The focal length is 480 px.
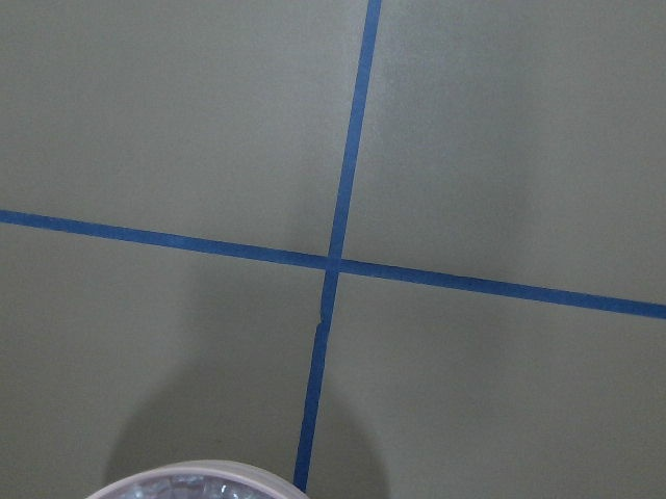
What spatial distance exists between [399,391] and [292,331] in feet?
0.286

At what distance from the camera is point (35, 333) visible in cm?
36.3

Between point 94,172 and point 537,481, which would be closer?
point 537,481

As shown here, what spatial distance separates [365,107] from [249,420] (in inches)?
9.74

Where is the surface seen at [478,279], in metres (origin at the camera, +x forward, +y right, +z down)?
(0.347, 0.104, 0.023)

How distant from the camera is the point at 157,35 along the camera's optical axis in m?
0.384

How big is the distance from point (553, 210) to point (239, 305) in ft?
0.785

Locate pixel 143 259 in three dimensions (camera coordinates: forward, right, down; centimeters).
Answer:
(36.5, -14.5, 0.9)

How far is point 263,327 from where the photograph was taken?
0.353 metres

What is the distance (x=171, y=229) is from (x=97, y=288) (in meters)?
0.071

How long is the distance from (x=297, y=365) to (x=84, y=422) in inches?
6.41

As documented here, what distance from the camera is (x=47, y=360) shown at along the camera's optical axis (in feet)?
1.183

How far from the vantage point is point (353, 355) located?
0.347m

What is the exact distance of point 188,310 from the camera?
14.10 inches

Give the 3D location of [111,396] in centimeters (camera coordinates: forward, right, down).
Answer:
(35.4, -16.4, 11.0)

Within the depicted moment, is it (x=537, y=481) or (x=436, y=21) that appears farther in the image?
(x=436, y=21)

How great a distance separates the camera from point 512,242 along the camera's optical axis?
349mm

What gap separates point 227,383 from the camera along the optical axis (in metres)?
0.350

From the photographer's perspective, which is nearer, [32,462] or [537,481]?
[537,481]

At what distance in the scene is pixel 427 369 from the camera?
13.49 inches

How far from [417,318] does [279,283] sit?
0.104 metres
